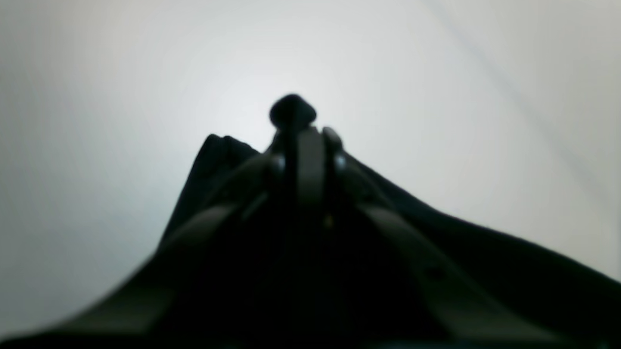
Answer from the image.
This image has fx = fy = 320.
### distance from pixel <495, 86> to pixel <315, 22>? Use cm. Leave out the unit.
15.4

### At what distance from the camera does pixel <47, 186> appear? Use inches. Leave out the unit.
6.4

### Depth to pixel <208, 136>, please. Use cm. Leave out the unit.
19.1

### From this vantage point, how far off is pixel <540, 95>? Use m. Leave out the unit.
0.276

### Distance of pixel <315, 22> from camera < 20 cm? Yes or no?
no

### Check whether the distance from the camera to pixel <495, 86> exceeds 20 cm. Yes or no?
yes

